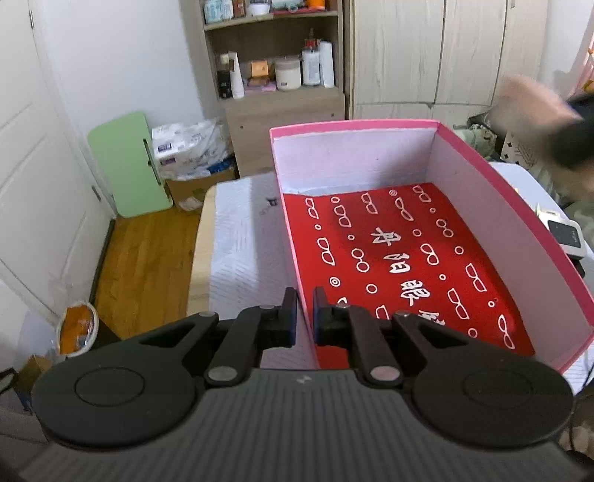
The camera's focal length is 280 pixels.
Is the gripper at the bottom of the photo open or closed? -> It is open.
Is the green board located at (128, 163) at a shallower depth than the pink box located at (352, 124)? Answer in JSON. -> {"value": false}
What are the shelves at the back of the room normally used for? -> Storing or displaying items
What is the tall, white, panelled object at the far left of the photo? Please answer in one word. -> Door
